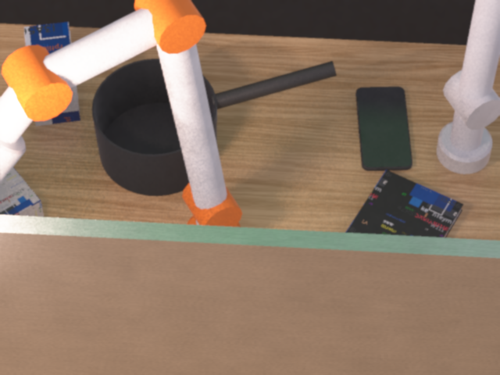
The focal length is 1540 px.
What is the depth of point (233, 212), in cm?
197.2
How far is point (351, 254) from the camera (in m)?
1.457
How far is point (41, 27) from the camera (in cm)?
218.8
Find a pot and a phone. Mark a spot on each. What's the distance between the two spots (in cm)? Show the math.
Pot: at (151, 125), depth ≈ 217.9 cm
Phone: at (383, 129), depth ≈ 216.9 cm
Difference in the image plane ≈ 32.8 cm
Depth difference = 217.9 - 216.9 = 1.0 cm
Straight-line distance = sqrt(difference in the image plane^2 + depth difference^2) = sqrt(32.8^2 + 1.0^2) = 32.8 cm
